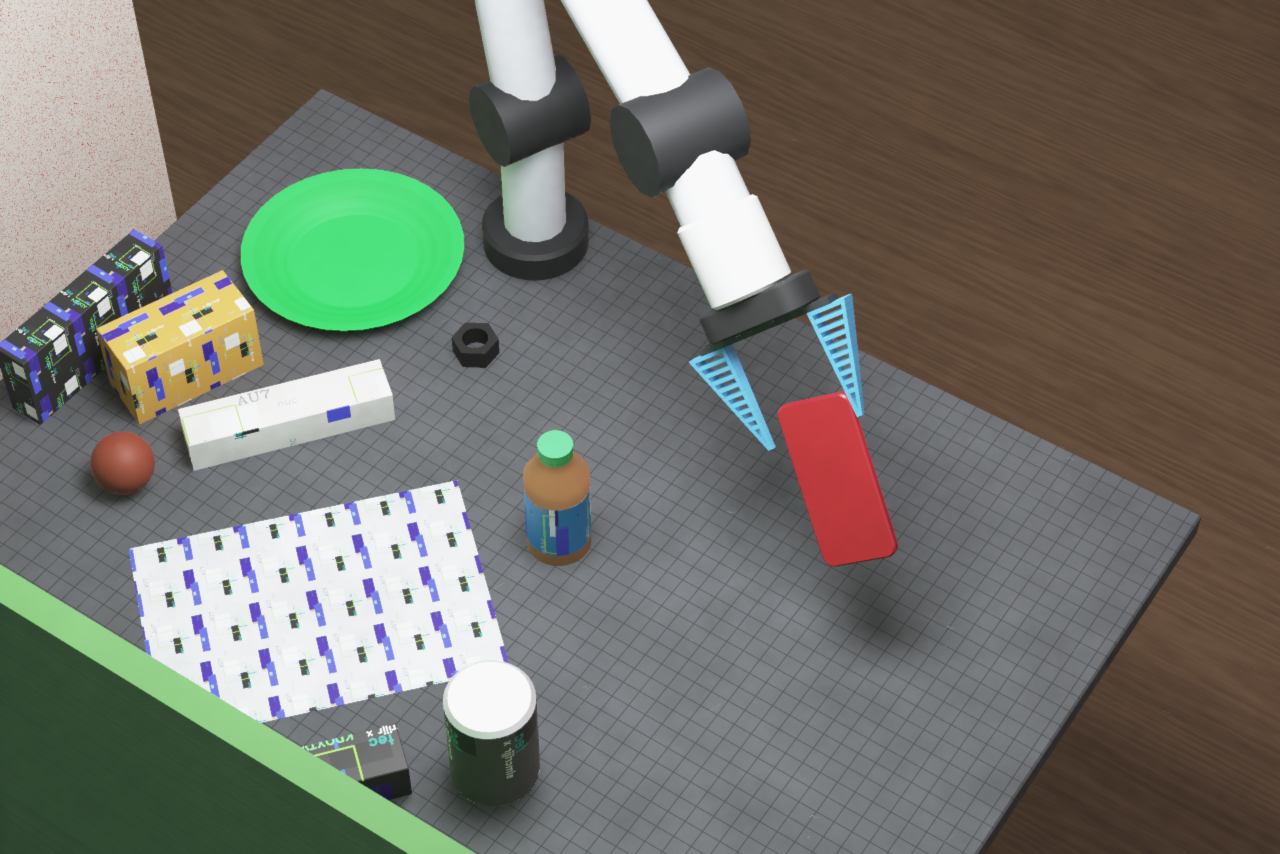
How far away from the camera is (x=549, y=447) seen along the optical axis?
209.4 cm

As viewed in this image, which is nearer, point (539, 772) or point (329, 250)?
point (539, 772)

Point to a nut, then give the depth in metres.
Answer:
(475, 336), 2.341 metres

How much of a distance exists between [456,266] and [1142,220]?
1.308 m

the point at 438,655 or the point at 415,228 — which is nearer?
the point at 438,655

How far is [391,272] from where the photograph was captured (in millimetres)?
2400

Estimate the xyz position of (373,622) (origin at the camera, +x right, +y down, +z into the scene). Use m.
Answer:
(-0.230, 0.169, 2.143)

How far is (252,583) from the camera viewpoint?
2.169 metres

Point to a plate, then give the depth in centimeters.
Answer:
(352, 249), 242.0 centimeters

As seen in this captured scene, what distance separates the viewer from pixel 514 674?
6.486ft

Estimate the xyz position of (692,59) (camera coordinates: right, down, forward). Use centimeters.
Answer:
(7.6, -52.9, 356.6)

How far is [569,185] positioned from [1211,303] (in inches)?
34.52

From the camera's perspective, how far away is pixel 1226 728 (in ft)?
9.332

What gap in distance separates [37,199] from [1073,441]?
129.8 cm

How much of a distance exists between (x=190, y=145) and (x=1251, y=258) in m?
1.460

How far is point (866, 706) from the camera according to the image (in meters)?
2.088

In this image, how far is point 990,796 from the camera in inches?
80.02

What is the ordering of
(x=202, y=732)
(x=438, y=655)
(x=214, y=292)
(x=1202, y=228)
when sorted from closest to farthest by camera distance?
(x=202, y=732), (x=438, y=655), (x=214, y=292), (x=1202, y=228)

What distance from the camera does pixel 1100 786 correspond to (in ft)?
9.171
